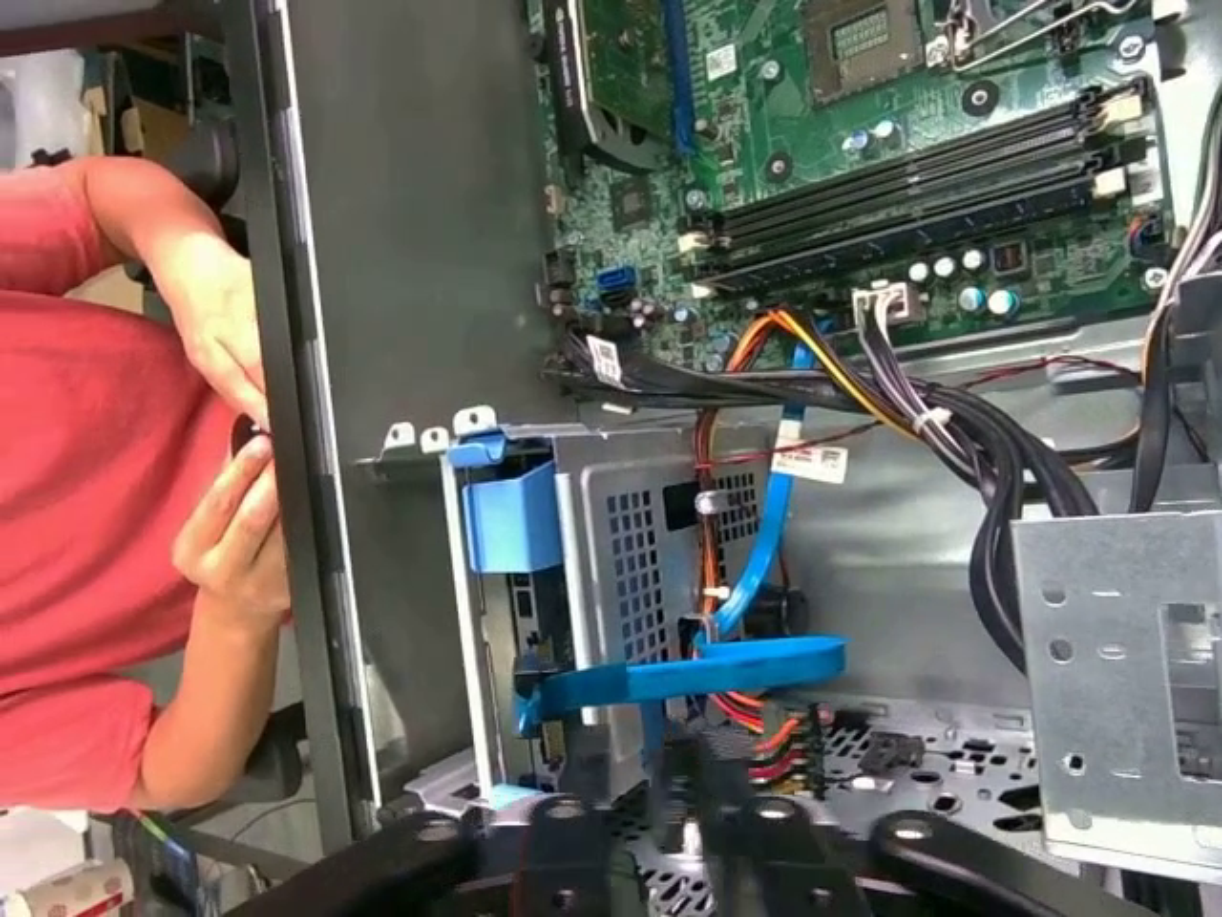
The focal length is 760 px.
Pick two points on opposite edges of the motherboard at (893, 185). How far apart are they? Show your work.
Actual size: about 25.3 cm
Opposite edges: (547, 185), (1161, 185)
Size in the image = 1161 - 547 = 614 px
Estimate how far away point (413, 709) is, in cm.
27.1
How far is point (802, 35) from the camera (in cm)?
29.6
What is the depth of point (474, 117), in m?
0.338
